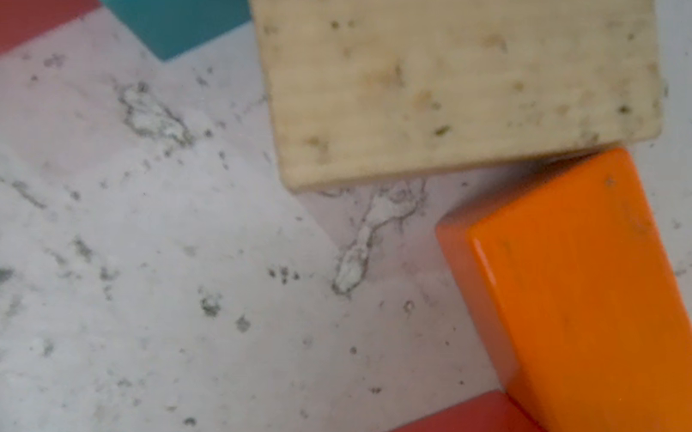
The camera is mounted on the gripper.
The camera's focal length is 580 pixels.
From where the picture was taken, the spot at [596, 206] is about 8.6 centimeters away.
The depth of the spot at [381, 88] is 8.5 centimeters.
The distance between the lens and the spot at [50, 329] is 11.2 centimeters.
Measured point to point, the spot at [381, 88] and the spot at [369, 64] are 0.3 centimeters apart.
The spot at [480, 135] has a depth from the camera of 8.5 centimeters.
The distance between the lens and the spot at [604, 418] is 8.6 centimeters.
